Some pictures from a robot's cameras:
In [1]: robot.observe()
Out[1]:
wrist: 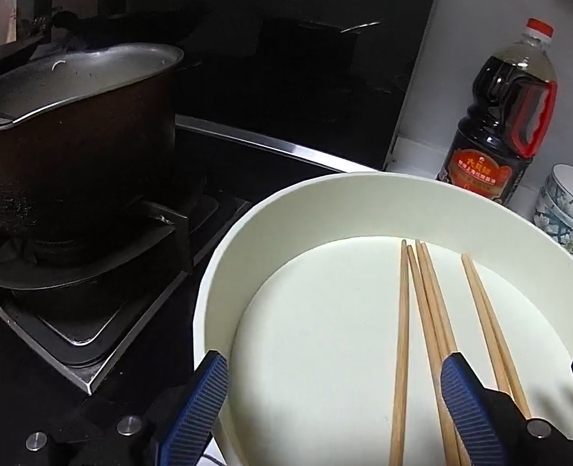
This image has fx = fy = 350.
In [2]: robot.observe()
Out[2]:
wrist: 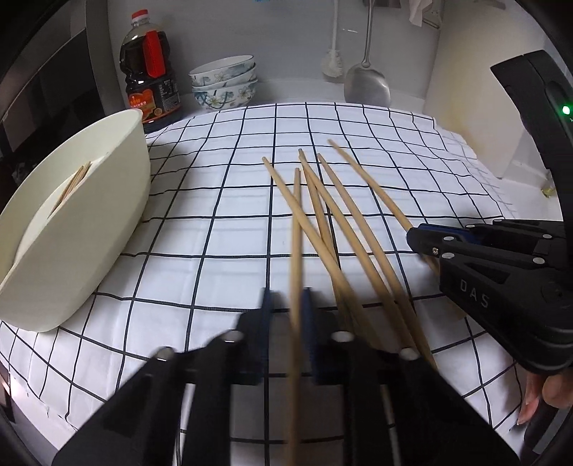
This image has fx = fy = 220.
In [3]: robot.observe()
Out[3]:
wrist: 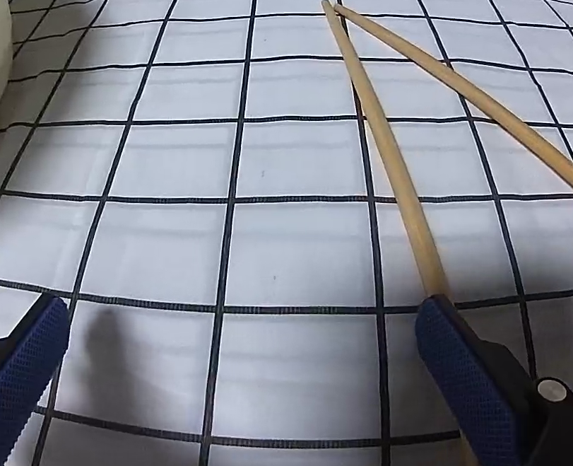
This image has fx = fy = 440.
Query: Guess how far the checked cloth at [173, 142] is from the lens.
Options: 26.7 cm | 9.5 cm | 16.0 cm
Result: 16.0 cm
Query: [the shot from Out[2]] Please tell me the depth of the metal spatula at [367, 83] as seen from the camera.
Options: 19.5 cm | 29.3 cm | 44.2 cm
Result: 29.3 cm
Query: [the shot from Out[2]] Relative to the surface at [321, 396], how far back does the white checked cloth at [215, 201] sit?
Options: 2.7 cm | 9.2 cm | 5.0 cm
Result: 9.2 cm
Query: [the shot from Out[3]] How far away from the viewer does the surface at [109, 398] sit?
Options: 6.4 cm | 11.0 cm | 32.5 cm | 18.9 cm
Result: 11.0 cm
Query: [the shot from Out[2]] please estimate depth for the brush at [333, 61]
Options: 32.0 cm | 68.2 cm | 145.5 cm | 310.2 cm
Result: 32.0 cm
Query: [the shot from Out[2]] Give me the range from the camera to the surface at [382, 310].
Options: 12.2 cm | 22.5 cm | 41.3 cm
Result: 12.2 cm
